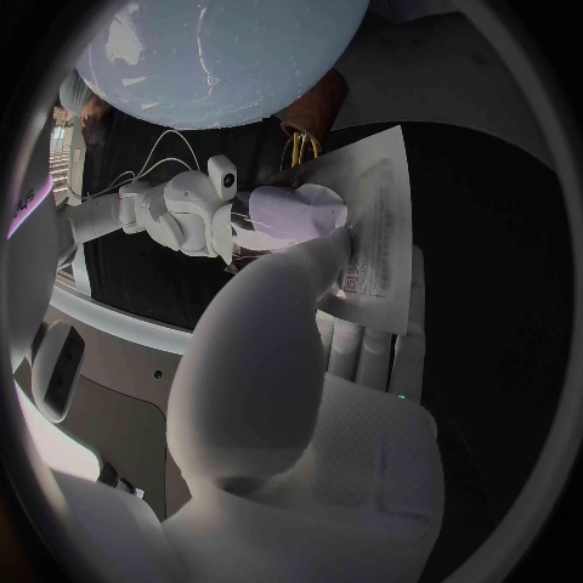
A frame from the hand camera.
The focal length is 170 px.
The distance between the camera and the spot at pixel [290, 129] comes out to 0.25 m.
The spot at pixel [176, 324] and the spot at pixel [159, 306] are 0.22 m apart.
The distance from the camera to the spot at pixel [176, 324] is 1.34 m.
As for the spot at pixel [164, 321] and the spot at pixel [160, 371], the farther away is the spot at pixel [164, 321].
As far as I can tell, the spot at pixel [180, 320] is 1.33 m from the camera.
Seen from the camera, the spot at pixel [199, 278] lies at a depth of 1.21 m.
